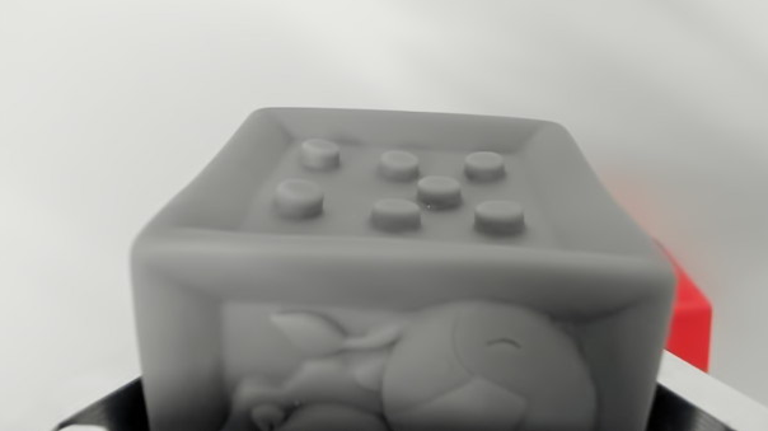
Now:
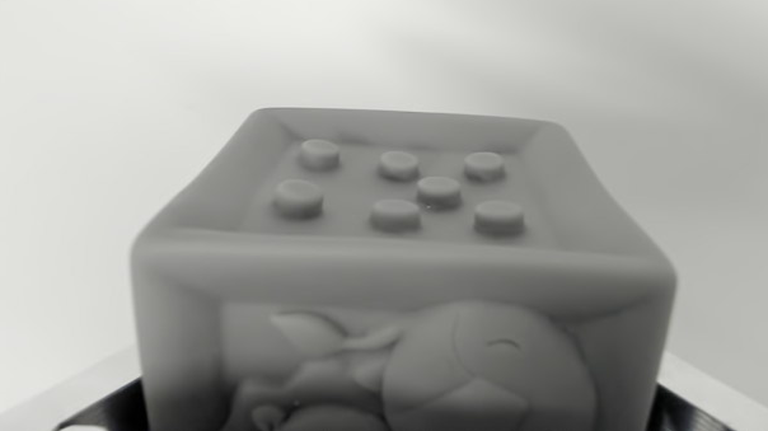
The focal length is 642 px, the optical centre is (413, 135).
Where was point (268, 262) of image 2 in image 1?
moved
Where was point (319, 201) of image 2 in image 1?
moved
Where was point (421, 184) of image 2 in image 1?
moved
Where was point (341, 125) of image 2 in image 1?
moved
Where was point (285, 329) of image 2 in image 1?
moved
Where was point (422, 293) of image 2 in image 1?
moved
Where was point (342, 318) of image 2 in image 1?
moved
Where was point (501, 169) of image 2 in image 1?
moved
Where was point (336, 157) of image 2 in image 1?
moved
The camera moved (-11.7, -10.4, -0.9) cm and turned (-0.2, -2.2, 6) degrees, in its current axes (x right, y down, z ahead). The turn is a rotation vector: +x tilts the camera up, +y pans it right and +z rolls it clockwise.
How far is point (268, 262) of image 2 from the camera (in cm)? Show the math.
Match in image 1: it moved, so can't triangulate
Depth by eye ≈ 6.7 cm
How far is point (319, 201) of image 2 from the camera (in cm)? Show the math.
Match in image 1: it moved, so can't triangulate
Depth by eye ≈ 7.7 cm
